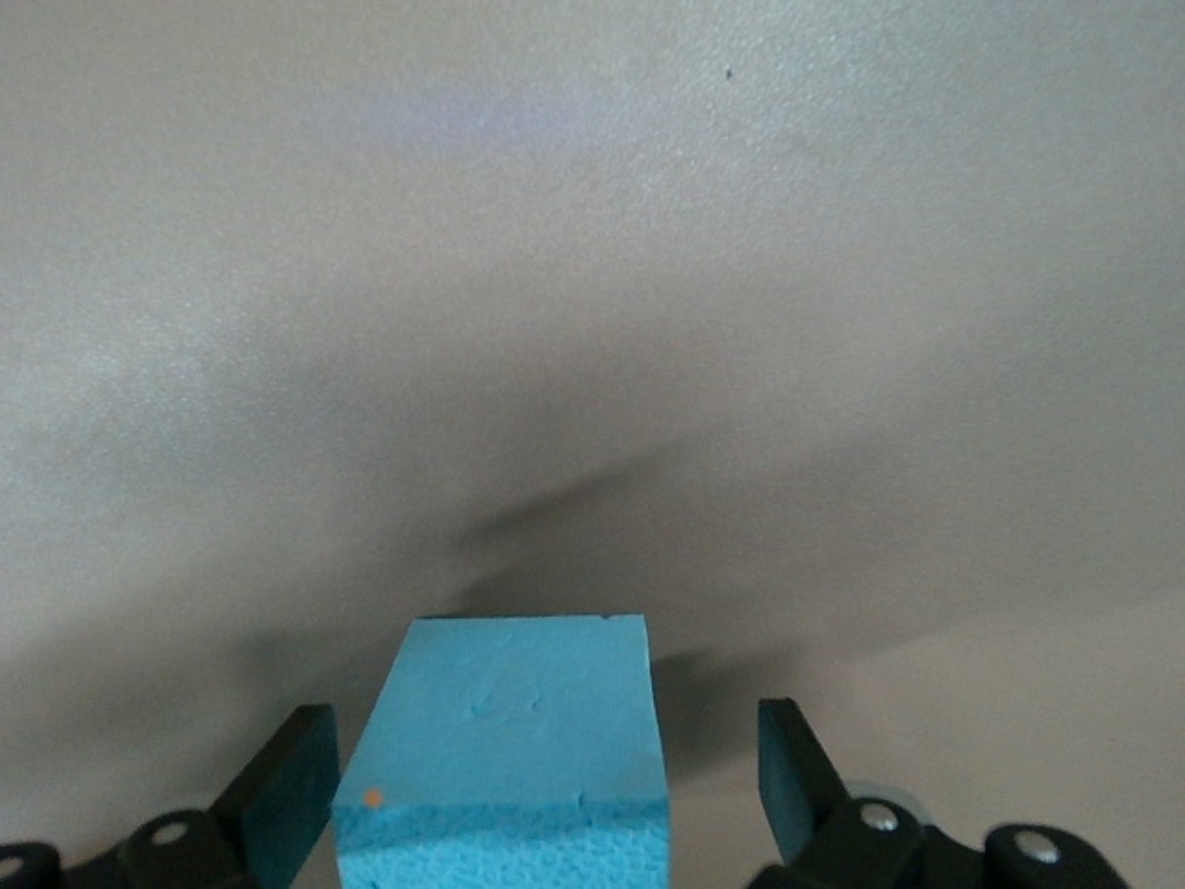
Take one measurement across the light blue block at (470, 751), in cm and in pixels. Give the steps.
Real span ≈ 5.5 cm
Endpoints: (356, 751), (660, 751)
Apparent span = 660 - 356 = 304 px
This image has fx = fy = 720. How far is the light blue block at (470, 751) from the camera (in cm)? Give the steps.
Depth = focal length * real span / apparent span = 720 * 5.5 / 304 = 13.0 cm
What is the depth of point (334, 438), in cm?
16.5
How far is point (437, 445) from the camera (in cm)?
16.5
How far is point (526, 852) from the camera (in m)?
0.120
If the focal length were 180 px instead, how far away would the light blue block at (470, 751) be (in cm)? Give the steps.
Depth = focal length * real span / apparent span = 180 * 5.5 / 304 = 3.3 cm
